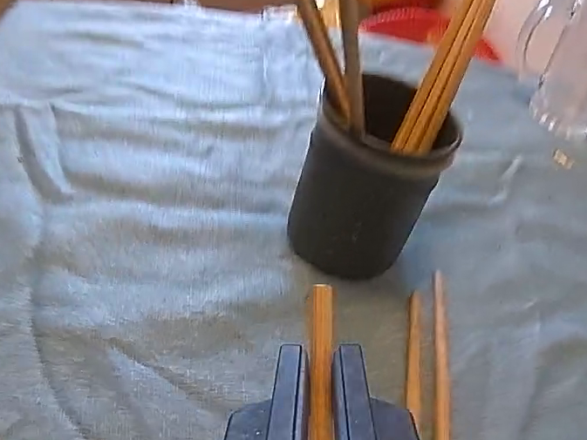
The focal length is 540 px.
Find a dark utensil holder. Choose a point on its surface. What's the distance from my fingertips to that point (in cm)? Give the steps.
Where the fingertips would meet: pixel (320, 361), depth: about 13.1 cm
Dark utensil holder: pixel (357, 206), depth: about 28.7 cm
Ahead = object depth - fingertip depth = 28.7 - 13.1 = 15.6 cm
Right of the fingertips: about 1.9 cm
Down from the fingertips: about -4.3 cm
Total distance = sqrt(ahead^2 + right^2 + down^2) = sqrt(15.6^2 + 1.9^2 + (-4.3)^2) = 16.3 cm
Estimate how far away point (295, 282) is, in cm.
31.5
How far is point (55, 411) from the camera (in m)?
0.218
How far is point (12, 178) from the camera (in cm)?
31.5
